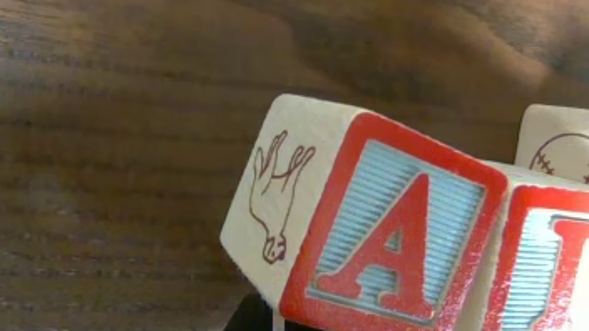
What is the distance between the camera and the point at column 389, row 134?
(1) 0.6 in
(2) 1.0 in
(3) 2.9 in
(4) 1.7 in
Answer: (3)
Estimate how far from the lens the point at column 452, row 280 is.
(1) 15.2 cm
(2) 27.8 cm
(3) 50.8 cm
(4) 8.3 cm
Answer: (4)
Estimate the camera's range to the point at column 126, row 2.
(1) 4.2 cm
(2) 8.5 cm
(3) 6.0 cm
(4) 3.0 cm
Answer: (2)
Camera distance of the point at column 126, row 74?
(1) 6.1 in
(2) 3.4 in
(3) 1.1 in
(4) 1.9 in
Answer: (2)
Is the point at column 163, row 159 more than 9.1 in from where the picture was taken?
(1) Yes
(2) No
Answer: (2)
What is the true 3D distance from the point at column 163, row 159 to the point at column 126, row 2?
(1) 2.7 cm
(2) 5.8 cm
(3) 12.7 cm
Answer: (1)
